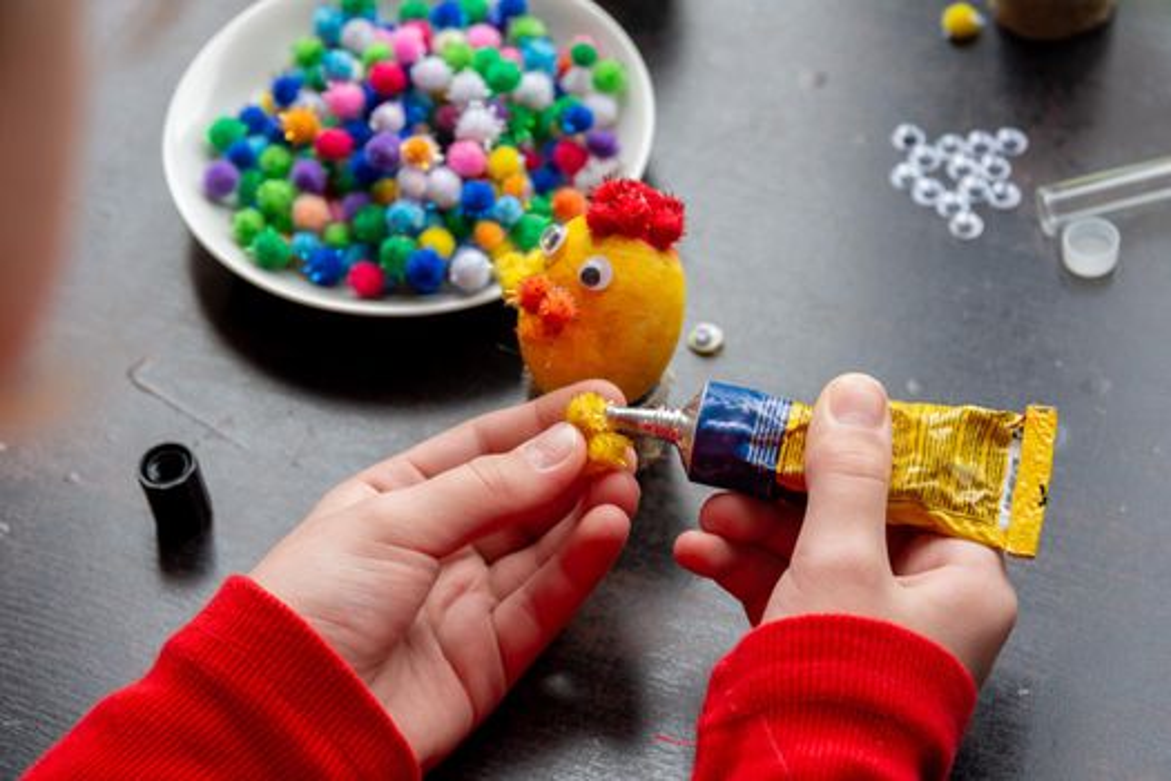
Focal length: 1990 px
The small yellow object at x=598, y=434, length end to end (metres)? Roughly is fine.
0.02 metres.
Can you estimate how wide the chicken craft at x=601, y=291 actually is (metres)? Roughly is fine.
0.05 metres.
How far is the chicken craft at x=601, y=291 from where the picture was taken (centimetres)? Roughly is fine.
52 centimetres.
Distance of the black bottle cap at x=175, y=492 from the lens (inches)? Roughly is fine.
22 inches.
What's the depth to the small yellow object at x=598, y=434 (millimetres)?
518 millimetres.
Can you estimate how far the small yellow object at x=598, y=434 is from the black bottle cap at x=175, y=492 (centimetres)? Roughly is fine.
12 centimetres.
